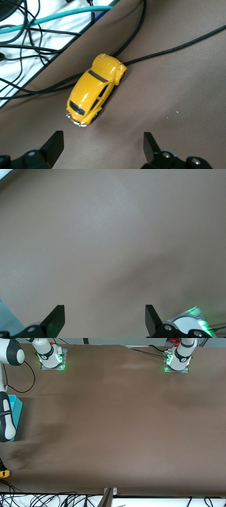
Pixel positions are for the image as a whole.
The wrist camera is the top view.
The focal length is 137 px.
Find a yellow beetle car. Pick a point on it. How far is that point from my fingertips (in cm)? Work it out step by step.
Where the fingertips would meet: at (104, 134), depth: about 16.4 cm
Yellow beetle car: at (95, 89), depth: about 17.3 cm
Ahead = object depth - fingertip depth = 17.3 - 16.4 = 0.9 cm
Right of the fingertips: about -1.2 cm
Down from the fingertips: about -5.4 cm
Straight-line distance = sqrt(ahead^2 + right^2 + down^2) = sqrt(0.9^2 + (-1.2)^2 + (-5.4)^2) = 5.6 cm
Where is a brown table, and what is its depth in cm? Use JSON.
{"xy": [183, 91], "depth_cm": 18.9}
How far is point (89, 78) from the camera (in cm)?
17.7
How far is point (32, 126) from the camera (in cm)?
22.3
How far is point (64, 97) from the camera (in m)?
0.223
